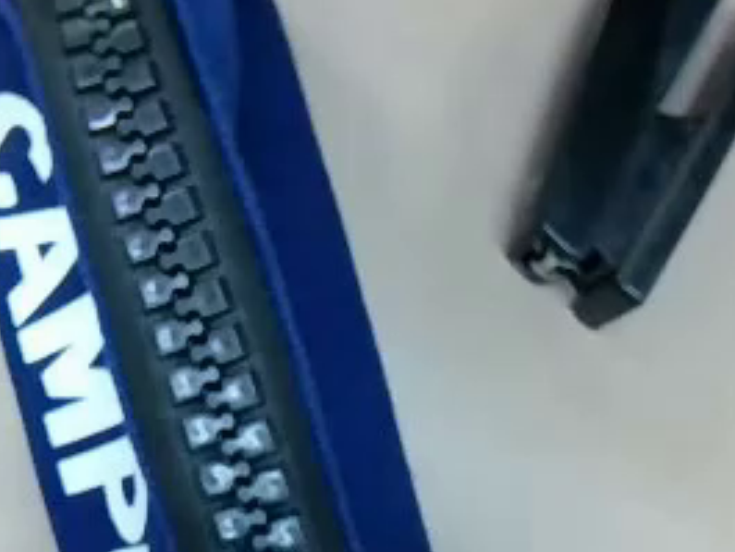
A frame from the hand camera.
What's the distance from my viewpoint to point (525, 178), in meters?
Looks like 0.27 metres.
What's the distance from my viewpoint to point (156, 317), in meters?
Looks like 0.16 metres.
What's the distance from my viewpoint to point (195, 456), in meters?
Looks like 0.15 metres.
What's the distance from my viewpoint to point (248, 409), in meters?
Looks like 0.16 metres.
